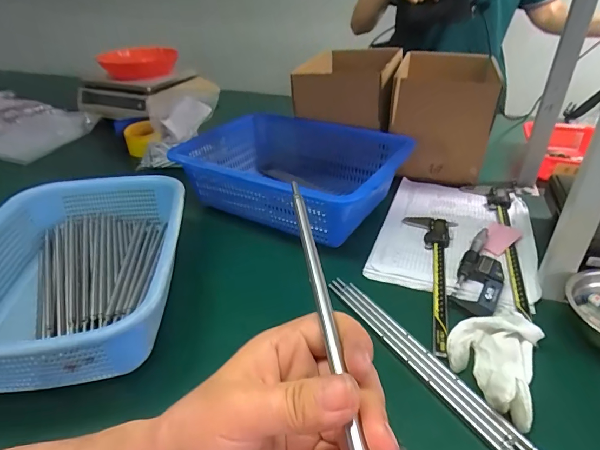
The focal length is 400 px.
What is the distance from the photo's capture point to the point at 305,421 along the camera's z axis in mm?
158

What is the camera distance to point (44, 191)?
1.838 ft

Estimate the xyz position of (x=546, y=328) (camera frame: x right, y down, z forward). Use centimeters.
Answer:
(27.9, 11.7, 45.1)

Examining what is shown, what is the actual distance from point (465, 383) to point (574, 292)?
18.9cm

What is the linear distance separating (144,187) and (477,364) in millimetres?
494

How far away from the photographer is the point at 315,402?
0.159 metres

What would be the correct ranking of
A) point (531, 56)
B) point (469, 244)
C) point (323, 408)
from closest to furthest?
point (323, 408) → point (469, 244) → point (531, 56)

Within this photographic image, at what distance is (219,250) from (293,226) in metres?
0.167

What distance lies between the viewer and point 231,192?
64.3cm

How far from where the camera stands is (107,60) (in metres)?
0.861

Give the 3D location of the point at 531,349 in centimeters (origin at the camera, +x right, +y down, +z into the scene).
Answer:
(24.5, 13.2, 42.2)

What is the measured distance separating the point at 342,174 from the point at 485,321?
1.274ft

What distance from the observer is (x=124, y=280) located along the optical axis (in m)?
0.464

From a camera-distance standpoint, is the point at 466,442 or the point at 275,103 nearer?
the point at 466,442

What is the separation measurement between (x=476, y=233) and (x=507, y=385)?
10.51 inches

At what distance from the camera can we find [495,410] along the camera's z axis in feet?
1.209

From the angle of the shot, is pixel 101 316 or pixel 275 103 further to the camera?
pixel 275 103

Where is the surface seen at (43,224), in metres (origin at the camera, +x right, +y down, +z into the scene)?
(-0.357, -0.001, 0.553)

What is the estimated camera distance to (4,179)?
0.817m

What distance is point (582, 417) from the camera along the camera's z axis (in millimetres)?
365

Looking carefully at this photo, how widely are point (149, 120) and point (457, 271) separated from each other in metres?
0.676

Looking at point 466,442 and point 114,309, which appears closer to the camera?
point 466,442

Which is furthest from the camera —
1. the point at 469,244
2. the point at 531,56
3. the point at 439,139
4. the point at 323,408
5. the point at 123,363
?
the point at 531,56
